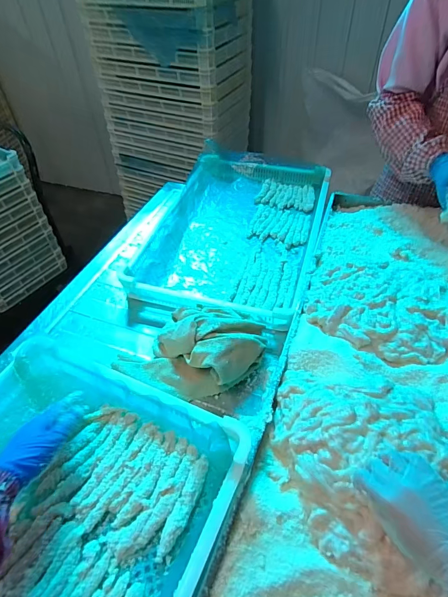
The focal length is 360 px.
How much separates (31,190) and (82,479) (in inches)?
57.33

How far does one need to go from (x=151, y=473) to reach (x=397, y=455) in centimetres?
29.9

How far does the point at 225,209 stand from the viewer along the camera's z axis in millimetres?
1018

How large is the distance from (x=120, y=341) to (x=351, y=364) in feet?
1.443

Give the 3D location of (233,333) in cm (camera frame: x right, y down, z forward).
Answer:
(1.7, 6.2, 64.3)

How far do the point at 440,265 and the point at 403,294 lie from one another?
15.4 cm

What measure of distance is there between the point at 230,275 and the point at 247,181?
41.5cm

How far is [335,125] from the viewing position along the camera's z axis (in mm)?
1791

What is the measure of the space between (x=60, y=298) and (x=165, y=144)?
44.79 inches

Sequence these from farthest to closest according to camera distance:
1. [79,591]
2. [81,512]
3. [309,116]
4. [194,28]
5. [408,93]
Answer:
[309,116] → [194,28] → [408,93] → [81,512] → [79,591]

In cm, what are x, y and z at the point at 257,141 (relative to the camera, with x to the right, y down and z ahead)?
(19.1, -90.4, 209.7)

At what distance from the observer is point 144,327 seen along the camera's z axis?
0.755m

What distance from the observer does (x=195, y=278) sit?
2.730 ft

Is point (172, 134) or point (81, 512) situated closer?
point (81, 512)

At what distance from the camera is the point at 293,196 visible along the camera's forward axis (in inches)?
41.23

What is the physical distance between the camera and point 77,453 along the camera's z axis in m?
0.496

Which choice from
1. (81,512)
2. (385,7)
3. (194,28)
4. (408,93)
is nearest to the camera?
(81,512)

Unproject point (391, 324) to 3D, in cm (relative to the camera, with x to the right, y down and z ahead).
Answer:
(27.1, 4.2, 58.7)

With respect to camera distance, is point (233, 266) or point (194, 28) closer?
point (233, 266)

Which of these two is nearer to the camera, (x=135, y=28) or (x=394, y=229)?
(x=394, y=229)

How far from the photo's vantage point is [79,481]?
47.2 cm

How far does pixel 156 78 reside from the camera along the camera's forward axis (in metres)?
1.458

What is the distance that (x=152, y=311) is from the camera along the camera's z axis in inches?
31.21
